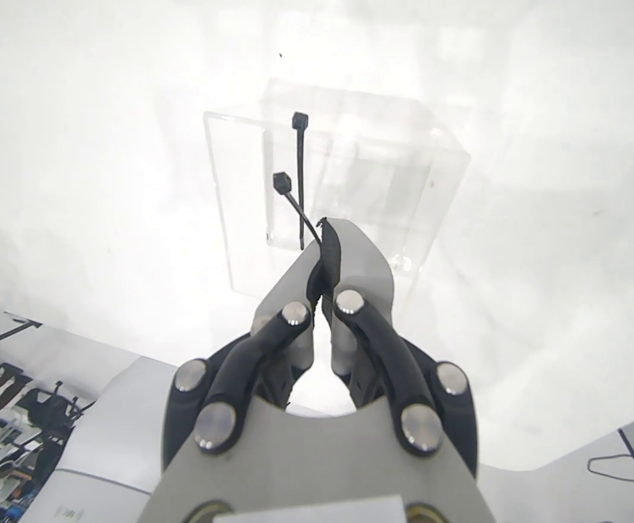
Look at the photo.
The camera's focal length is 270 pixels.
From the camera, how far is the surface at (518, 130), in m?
0.096 meters.

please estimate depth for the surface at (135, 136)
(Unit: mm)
157 millimeters.

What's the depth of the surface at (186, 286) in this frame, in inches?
9.7 inches.

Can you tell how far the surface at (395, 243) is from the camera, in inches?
5.9 inches.

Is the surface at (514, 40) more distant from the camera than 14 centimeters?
No.

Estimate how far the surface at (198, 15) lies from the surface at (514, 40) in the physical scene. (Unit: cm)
12.4 centimeters.

